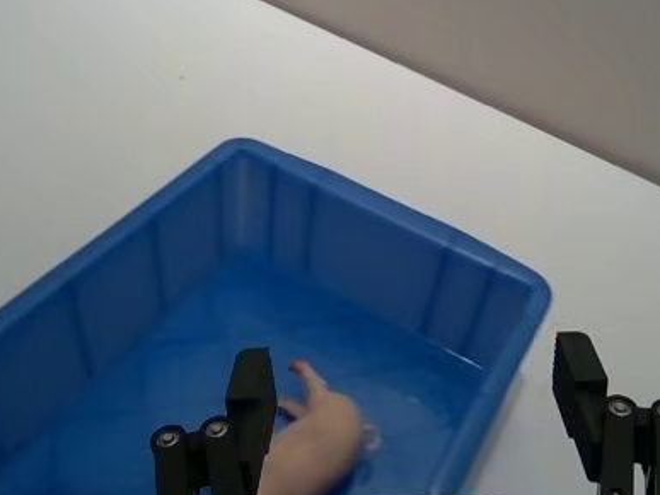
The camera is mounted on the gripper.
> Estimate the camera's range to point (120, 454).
Approx. 29.9 cm
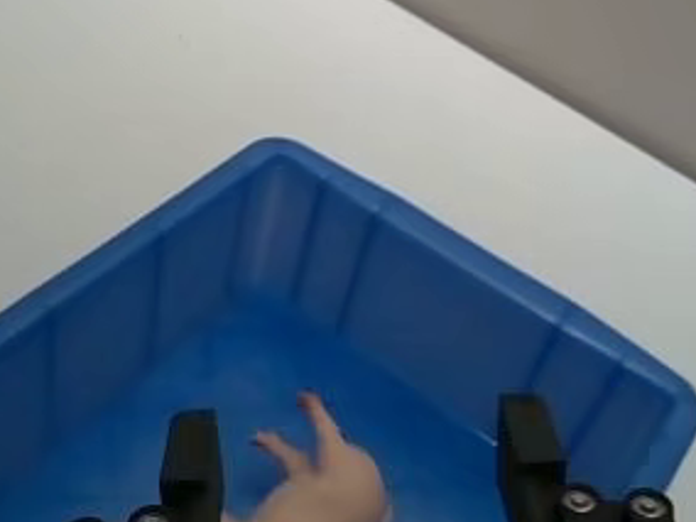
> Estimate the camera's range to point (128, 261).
Approx. 30.0 cm
